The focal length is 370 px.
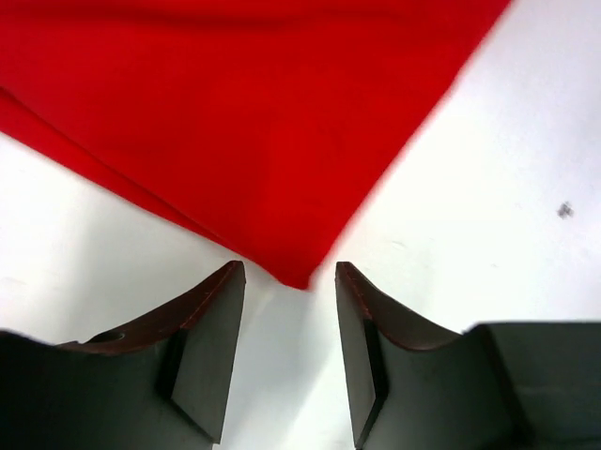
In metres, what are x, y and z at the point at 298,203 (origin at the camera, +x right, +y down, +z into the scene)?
(-0.002, -0.012, 0.170)

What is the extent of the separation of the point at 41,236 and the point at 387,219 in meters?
0.152

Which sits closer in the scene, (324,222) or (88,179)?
(88,179)

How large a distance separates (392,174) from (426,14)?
0.234ft

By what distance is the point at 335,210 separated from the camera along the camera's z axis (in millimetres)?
176

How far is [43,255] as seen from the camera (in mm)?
148

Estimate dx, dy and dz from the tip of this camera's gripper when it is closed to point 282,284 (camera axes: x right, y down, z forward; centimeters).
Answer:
(-0.4, 1.0, 2.8)

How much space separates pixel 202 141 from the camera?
0.502ft

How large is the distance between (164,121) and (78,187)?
0.043 m

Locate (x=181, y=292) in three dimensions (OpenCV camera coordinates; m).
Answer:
(-0.055, 0.028, 0.166)

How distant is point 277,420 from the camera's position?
0.195 meters

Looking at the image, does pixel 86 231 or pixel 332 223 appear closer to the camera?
pixel 86 231

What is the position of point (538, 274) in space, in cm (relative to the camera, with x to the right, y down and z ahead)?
(14.1, 2.7, 21.8)

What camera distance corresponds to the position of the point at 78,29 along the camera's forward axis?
133 millimetres

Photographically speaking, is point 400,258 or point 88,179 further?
point 400,258

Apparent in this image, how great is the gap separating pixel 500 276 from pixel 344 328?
0.136 meters

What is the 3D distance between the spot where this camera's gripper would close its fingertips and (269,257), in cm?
2.5

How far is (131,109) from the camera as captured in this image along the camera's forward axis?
14.3cm

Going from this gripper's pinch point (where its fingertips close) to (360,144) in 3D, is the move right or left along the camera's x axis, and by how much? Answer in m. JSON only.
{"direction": "right", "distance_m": 0.032}

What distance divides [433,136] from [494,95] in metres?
0.038

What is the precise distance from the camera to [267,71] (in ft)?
0.502

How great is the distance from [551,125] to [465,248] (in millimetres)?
80

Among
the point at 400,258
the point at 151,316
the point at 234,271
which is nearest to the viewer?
the point at 151,316

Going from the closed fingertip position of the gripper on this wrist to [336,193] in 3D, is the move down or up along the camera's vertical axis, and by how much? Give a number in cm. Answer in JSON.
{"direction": "up", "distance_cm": 3.4}

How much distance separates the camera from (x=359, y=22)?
155 mm

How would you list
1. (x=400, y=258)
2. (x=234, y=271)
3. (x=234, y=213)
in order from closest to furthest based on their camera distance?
(x=234, y=271), (x=234, y=213), (x=400, y=258)

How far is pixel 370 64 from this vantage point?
0.527 ft
